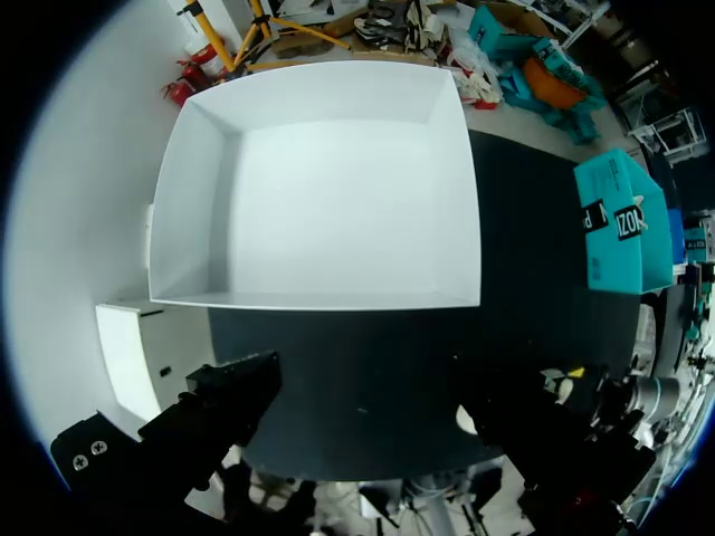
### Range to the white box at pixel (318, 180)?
About 338 millimeters

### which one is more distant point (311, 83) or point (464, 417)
Point (464, 417)

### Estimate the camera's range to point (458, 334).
About 349 millimeters

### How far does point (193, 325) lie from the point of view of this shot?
About 900 millimeters

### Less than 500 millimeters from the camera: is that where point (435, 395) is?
Yes

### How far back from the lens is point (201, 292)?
About 313 millimeters

